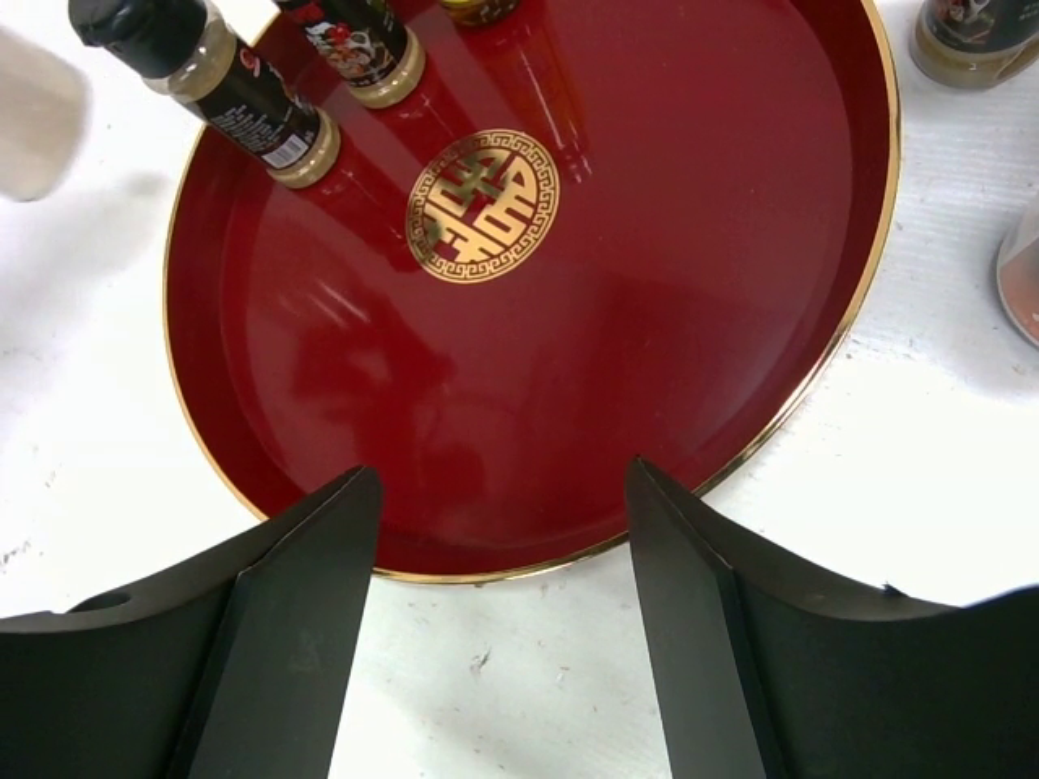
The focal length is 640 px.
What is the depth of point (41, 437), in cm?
34.2
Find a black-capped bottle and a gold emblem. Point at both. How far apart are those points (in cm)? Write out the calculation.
Black-capped bottle: pixel (179, 44), depth ≈ 22.6 cm
Gold emblem: pixel (484, 198), depth ≈ 26.6 cm
Gap in the image plane ≈ 11.6 cm
Depth gap = 26.6 - 22.6 = 4.0 cm
Straight-line distance = √(gap in the image plane² + depth gap²) = √(11.6² + 4.0²) = 12.3 cm
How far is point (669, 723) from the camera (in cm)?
11.0
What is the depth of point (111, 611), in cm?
6.9
